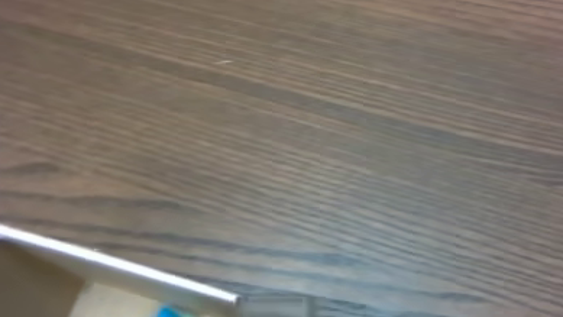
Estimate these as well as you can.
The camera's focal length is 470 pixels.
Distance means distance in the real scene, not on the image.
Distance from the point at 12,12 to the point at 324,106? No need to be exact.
approximately 232 mm
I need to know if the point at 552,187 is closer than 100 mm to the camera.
no
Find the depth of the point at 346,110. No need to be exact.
approximately 303 mm
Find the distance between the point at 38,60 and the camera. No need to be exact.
approximately 317 mm
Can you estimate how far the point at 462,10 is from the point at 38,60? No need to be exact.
approximately 295 mm
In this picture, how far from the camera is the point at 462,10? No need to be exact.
approximately 339 mm
